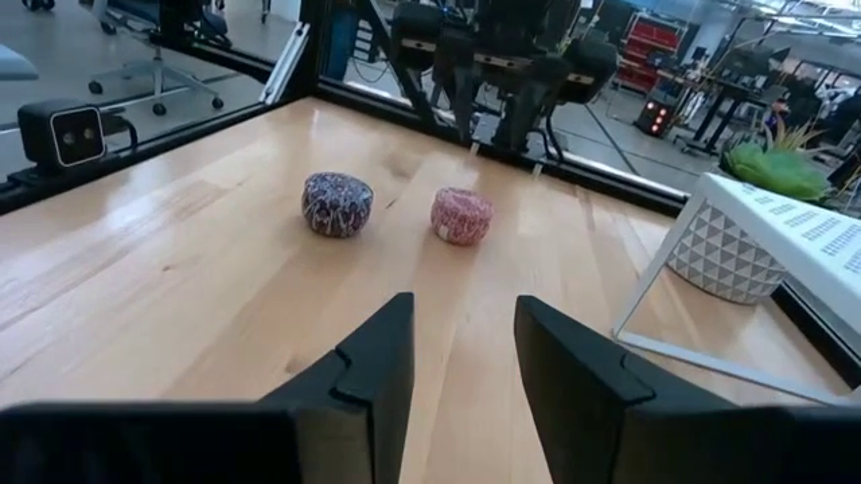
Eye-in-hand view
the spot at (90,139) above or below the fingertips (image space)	above
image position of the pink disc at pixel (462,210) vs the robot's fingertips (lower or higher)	higher
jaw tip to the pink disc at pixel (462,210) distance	318 mm
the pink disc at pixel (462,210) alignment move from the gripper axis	right 22 mm, down 65 mm
